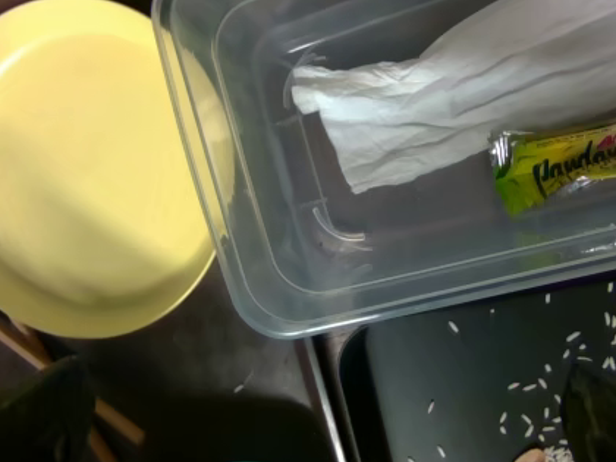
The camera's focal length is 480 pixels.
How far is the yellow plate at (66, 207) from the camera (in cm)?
26.6
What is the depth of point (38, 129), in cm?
28.0
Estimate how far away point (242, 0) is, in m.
0.243
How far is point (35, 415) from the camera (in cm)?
7.7
